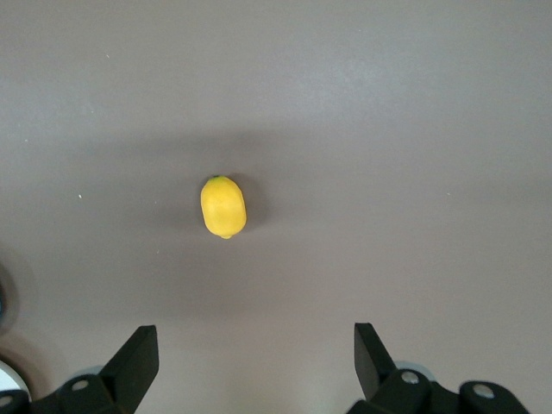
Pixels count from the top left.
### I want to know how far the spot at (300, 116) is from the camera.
18.6 in

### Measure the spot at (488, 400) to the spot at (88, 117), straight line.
21.5 in

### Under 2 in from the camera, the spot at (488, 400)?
No

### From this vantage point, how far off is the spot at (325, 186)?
19.7 in

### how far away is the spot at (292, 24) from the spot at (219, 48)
4.1 in

